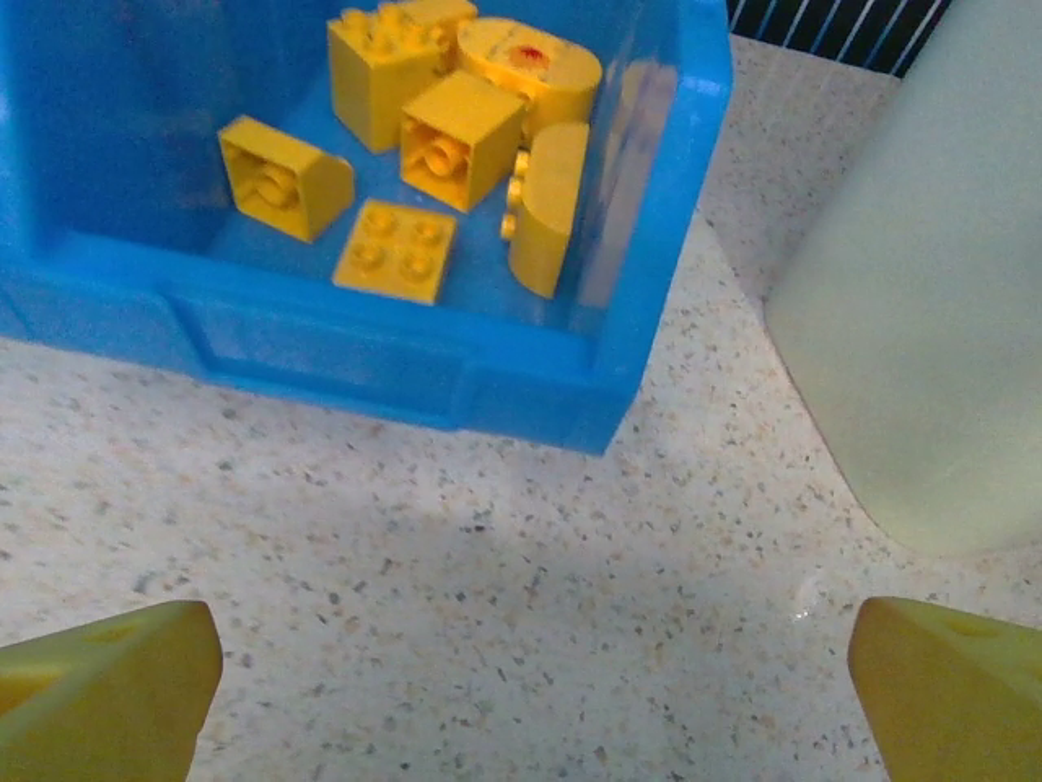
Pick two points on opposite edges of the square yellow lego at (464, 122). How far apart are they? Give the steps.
Actual size: about 4.7 cm
Endpoints: (429, 195), (485, 82)
Size in pixels = sqrt((485 - 429)^2 + (195 - 82)^2) = 126 px
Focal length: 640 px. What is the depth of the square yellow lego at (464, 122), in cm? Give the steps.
Depth = focal length * actual size / size in pixels = 640 * 4.7 / 126 = 23.9 cm
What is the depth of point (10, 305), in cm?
15.3
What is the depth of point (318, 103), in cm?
27.3
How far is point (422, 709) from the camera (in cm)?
15.5
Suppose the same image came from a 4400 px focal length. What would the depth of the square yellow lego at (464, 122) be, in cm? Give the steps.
Depth = focal length * actual size / size in pixels = 4400 * 4.7 / 126 = 164.1 cm
